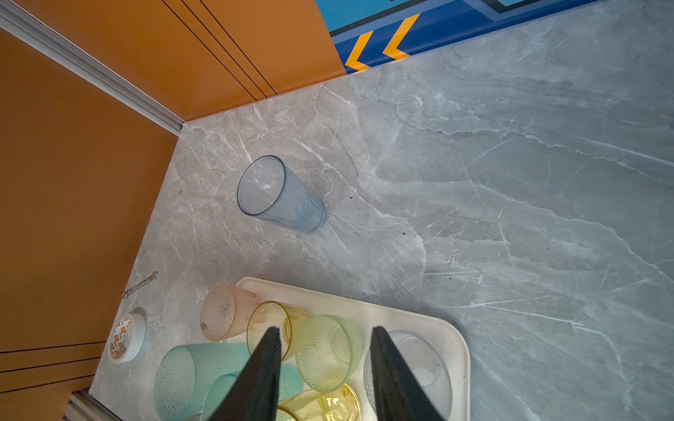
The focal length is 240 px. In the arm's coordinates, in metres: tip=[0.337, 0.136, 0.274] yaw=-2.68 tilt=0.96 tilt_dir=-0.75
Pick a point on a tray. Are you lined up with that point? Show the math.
Tray: at (368, 314)
Where the gripper would land if it went straight down: (414, 319)
Error right in the picture ≈ -0.062 m
Error up in the picture ≈ 0.006 m
Picture right, in the arm's axes = (cos(yaw), sin(yaw)) = (cos(-2.68), sin(-2.68)) = (-0.895, -0.445)
Picture up, in the arm's axes = (-sin(yaw), cos(yaw)) = (0.445, -0.895)
Move = error right · picture right + error up · picture up = -0.062 · (-0.895, -0.445) + 0.006 · (0.445, -0.895) = (0.058, 0.022) m
New position = tip + move = (0.337, 0.136) + (0.058, 0.022) = (0.395, 0.158) m
Distance to move = √(0.058² + 0.022²) = 0.062 m
Lined up (within 0.02 m)? 0.062 ≥ 0.02, so no
